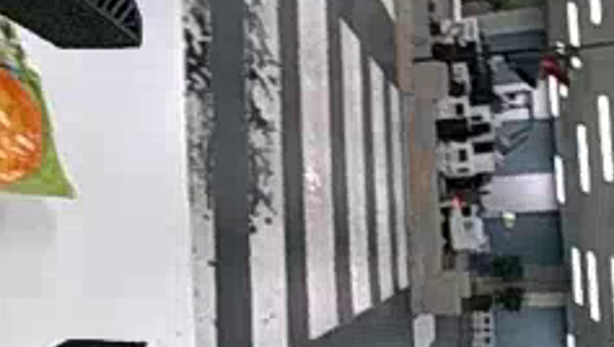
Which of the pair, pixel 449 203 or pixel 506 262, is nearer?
pixel 449 203

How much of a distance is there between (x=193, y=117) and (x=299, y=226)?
1166 millimetres

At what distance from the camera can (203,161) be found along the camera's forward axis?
2.21 m

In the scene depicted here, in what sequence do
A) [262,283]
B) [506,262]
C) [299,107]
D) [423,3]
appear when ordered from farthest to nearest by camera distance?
[506,262], [423,3], [299,107], [262,283]

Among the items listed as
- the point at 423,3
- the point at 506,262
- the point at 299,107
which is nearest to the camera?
the point at 299,107

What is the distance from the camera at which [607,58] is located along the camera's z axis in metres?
7.64

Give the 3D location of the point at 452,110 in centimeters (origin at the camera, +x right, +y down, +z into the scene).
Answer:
(235.0, -102.4, 899.3)

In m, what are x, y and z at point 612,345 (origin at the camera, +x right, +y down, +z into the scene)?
(4.596, 2.598, 8.026)

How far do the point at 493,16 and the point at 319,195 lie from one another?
12.30 metres

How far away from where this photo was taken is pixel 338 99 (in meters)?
4.04

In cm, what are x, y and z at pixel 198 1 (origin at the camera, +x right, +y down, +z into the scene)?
(-42.2, -67.3, 226.0)

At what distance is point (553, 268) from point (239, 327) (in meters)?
12.34

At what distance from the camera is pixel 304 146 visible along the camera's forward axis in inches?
129.93

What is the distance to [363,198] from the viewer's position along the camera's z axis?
4.58m

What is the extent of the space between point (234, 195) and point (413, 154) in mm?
4870

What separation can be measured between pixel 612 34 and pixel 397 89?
128.08 inches

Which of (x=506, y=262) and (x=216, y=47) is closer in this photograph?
(x=216, y=47)

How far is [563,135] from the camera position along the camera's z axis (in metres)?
12.20

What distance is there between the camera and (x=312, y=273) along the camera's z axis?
327.8cm

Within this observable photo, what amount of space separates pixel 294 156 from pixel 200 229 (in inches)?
42.14

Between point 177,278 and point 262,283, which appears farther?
point 262,283

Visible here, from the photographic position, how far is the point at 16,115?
1.182 feet

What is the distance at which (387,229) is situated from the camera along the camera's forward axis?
5.42 metres
